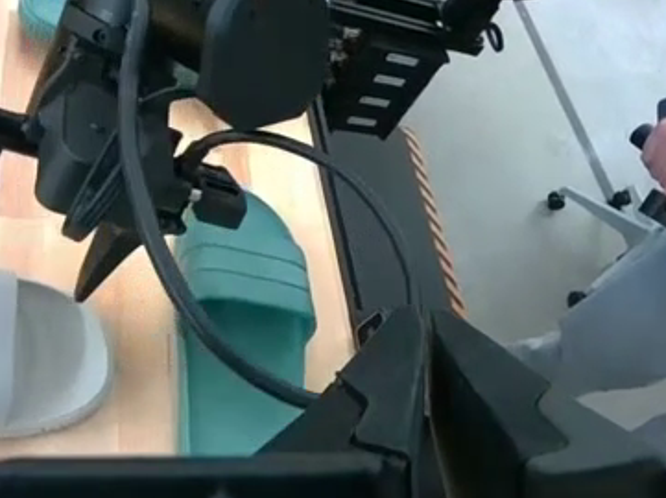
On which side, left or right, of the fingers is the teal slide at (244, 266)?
left

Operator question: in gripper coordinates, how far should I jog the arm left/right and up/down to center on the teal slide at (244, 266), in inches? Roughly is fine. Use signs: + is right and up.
(-4, -5)

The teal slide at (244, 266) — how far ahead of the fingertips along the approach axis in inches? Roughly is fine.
12

